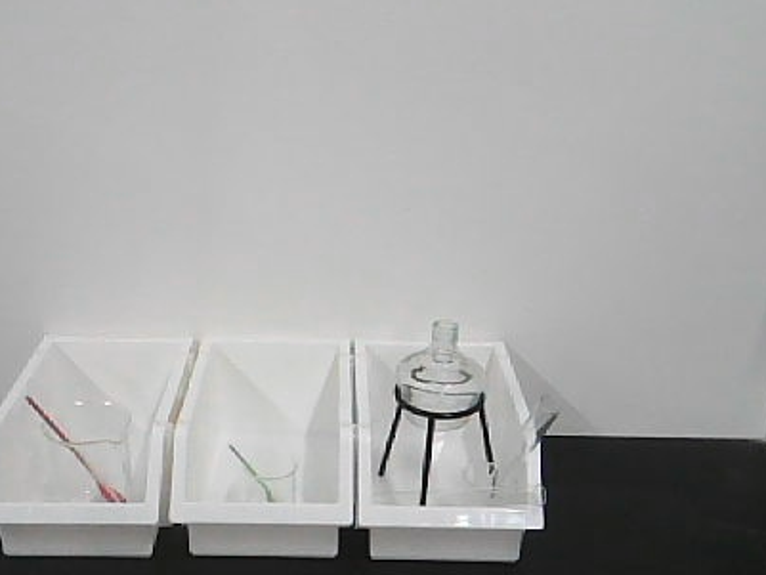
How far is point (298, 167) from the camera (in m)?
0.90
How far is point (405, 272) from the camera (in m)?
0.94
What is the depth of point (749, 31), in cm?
84.3
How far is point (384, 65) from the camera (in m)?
0.86
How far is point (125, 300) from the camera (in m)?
0.95
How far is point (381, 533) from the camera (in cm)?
79.8
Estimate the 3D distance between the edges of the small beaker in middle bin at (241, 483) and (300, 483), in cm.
5.8
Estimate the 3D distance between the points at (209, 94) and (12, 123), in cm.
19.1
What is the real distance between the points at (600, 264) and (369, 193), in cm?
24.1
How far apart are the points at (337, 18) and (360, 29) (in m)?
0.02
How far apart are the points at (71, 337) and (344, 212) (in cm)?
30.8
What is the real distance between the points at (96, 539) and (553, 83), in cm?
57.9
